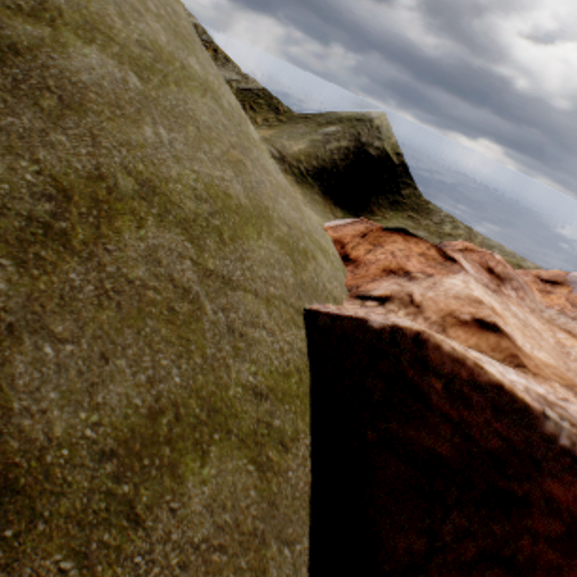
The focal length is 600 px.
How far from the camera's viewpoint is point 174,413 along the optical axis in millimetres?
9411

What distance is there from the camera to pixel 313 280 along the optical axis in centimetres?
1382

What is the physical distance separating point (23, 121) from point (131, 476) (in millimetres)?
5351

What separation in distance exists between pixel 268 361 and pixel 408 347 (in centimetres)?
279

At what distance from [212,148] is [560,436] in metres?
8.83

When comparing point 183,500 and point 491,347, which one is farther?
point 491,347

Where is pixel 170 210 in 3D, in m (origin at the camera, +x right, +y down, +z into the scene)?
(-1.99, -1.42, 10.73)

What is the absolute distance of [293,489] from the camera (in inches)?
422

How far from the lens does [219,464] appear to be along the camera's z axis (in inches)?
383

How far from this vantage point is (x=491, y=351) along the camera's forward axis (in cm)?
1317

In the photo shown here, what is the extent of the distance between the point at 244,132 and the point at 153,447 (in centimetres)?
821

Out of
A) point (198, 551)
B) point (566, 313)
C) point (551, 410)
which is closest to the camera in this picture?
point (198, 551)

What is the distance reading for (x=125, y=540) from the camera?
27.6 ft

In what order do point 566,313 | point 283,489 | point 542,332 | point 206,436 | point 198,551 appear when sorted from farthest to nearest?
point 566,313
point 542,332
point 283,489
point 206,436
point 198,551

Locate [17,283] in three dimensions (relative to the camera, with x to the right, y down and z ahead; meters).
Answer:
(-3.45, -0.15, 8.49)

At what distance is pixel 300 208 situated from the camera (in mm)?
16153

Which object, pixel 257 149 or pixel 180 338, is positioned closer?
pixel 180 338

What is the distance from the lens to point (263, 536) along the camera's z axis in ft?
32.6

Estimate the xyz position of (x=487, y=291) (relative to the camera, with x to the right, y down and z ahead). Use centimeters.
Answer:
(565, 5, 1674)

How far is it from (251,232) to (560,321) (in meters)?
12.1

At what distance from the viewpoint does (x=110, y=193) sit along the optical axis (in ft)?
32.5

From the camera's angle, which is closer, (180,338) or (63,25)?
(180,338)

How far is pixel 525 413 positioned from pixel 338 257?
23.2ft
